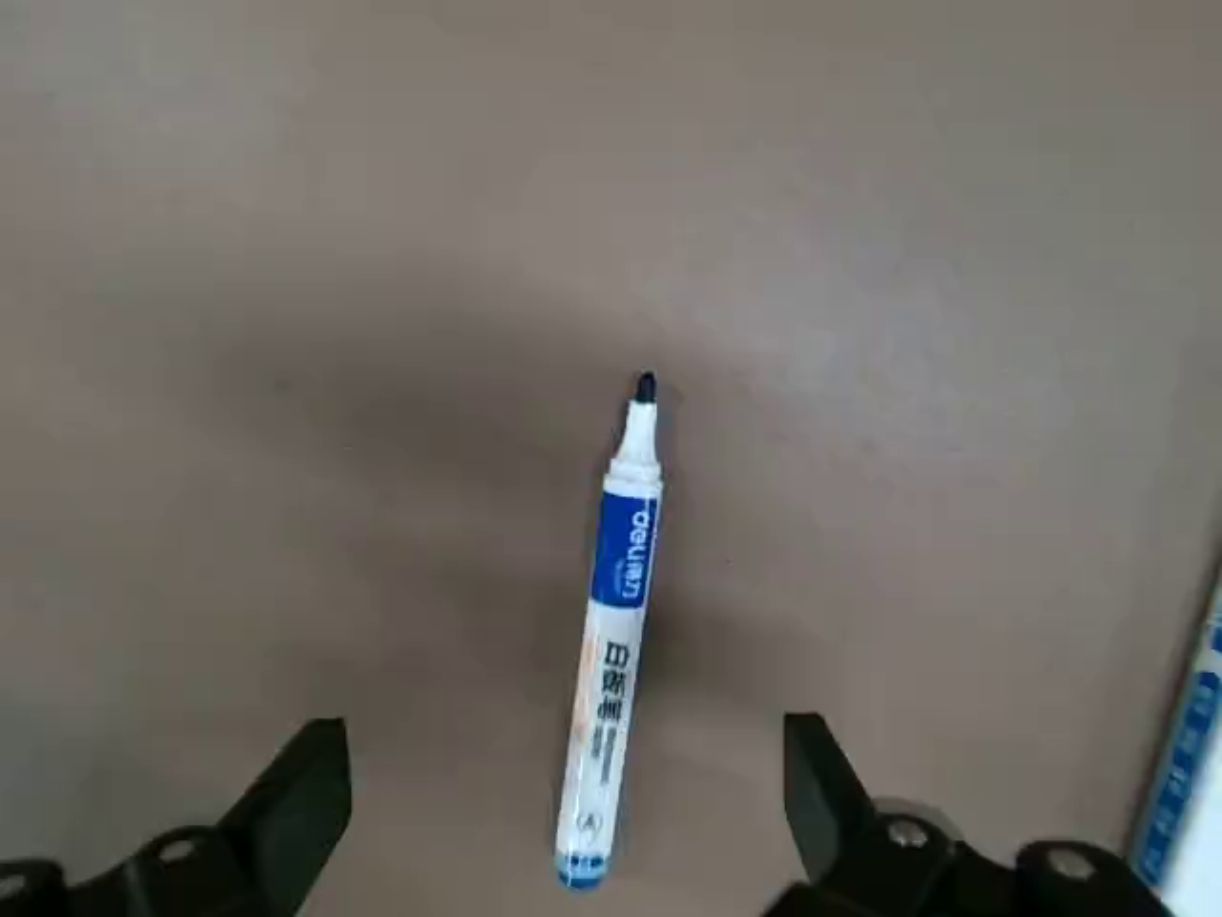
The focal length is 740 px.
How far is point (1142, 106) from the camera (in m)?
0.17
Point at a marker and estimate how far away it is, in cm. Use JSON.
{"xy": [611, 648], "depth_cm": 18.8}
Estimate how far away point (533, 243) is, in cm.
18.6
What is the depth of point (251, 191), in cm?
18.9
